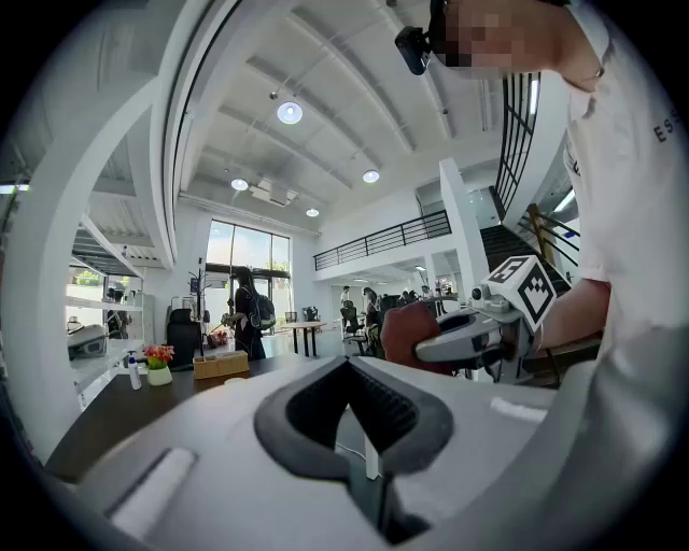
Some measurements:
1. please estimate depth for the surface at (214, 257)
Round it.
5.1 metres.
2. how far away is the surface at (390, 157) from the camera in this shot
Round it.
5.1 metres.
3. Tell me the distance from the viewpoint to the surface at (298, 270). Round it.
7.3 metres.
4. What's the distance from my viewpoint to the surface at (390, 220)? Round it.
5.6 metres.
